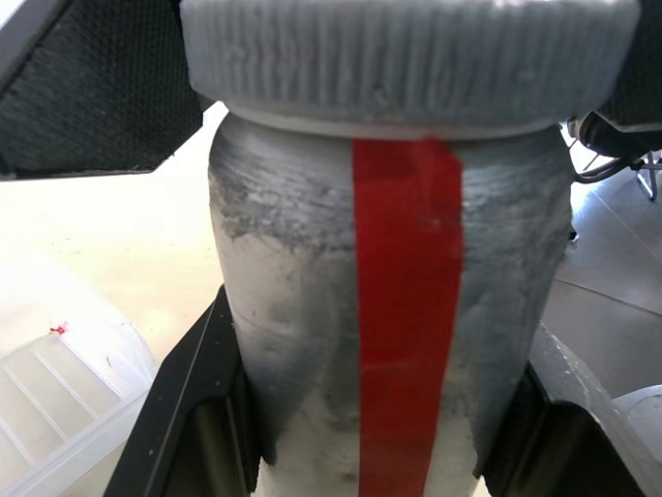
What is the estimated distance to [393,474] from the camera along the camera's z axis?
0.202 ft

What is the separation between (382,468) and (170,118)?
0.062m

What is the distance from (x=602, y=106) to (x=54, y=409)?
0.223 m

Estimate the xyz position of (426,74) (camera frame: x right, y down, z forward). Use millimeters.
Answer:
(10, -19, 43)

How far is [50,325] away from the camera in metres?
0.219

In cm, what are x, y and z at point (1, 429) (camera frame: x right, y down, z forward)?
(-13.9, 7.6, 16.9)

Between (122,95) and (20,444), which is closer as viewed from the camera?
(122,95)

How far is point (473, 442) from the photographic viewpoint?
6.1 cm

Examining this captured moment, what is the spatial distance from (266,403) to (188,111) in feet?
0.152

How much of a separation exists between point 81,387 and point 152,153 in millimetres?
178

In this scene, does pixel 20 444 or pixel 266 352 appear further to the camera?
pixel 20 444

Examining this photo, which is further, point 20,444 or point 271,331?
point 20,444

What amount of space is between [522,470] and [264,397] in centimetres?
4.2

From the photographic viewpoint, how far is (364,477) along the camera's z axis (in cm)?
6.2

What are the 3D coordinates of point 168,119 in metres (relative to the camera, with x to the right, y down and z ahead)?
(-0.024, -0.019, 0.060)

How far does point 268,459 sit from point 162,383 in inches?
0.93

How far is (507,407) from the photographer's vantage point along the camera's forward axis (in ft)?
0.202

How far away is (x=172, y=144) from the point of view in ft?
0.207

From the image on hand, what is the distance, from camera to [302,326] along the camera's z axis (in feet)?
0.174

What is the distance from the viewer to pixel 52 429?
0.171 metres

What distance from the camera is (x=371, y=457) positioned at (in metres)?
0.060
